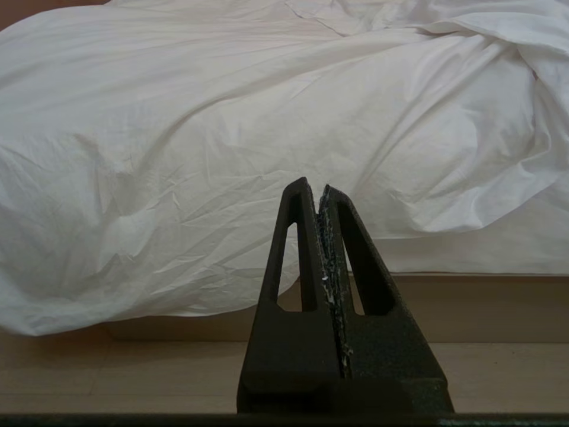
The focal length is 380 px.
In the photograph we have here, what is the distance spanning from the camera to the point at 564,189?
1.753 ft

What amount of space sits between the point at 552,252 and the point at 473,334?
0.361 meters

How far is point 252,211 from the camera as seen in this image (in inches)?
18.62

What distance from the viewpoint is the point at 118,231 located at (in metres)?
0.506

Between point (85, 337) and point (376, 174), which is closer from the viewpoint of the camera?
point (376, 174)

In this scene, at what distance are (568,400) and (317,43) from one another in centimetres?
88.9

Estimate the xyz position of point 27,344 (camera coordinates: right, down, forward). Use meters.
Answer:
(-0.574, 0.294, 0.856)

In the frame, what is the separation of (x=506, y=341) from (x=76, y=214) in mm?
940

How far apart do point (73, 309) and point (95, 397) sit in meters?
0.317

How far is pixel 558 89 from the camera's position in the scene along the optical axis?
421mm

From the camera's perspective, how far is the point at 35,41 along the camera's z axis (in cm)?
60.4

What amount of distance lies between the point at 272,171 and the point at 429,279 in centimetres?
44.5

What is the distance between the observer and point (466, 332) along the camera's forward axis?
866mm

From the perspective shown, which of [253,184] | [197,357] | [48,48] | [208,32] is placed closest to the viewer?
[253,184]

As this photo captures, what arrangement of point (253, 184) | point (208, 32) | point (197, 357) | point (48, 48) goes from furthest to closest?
point (197, 357) → point (208, 32) → point (48, 48) → point (253, 184)

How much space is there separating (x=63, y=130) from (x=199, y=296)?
0.281 metres

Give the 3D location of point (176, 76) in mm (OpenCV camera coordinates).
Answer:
(-144, -182, 511)

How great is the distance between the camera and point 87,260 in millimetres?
524

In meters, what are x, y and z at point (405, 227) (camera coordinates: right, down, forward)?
(0.160, 0.018, 0.505)

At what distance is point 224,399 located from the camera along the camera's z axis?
77.1cm

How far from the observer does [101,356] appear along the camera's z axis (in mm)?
839

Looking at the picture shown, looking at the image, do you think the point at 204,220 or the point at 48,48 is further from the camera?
the point at 48,48

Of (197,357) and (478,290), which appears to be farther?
(197,357)
